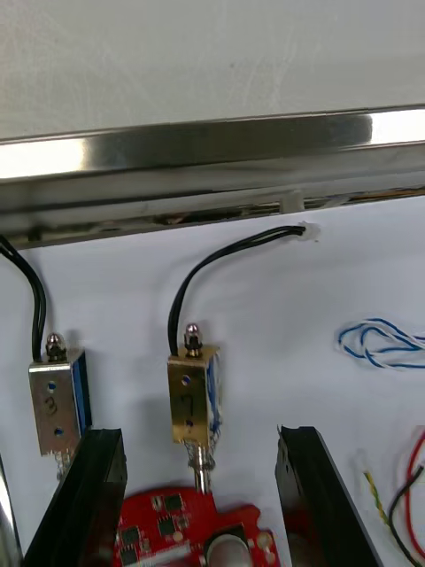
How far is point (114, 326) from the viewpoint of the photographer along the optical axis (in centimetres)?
12.2

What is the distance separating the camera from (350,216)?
0.439 feet

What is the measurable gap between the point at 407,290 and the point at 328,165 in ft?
0.224

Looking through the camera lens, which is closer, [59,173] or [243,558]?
[59,173]

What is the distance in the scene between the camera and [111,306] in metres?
0.121

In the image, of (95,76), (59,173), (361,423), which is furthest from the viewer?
(361,423)

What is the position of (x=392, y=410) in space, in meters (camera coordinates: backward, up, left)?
(-0.145, -0.057, -0.079)

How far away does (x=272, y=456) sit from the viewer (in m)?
0.138

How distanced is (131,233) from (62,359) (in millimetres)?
47

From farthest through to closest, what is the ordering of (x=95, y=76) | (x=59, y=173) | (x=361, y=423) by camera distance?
(x=361, y=423) → (x=95, y=76) → (x=59, y=173)

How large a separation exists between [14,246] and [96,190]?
0.039 metres

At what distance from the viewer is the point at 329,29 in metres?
0.127

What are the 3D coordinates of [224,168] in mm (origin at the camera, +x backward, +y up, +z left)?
(-99, 30, -6)

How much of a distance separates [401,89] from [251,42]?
0.062 meters

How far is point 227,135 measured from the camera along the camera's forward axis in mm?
95

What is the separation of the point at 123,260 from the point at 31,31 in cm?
7.9

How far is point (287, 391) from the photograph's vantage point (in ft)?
0.446

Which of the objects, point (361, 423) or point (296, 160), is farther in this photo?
point (361, 423)

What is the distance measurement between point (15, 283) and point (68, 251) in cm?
2.0

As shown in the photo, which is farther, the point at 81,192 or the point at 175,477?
the point at 175,477

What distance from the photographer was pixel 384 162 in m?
0.113

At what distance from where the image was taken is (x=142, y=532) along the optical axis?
5.03 inches

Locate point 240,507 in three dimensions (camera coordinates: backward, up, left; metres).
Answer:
(-0.137, -0.092, -0.014)
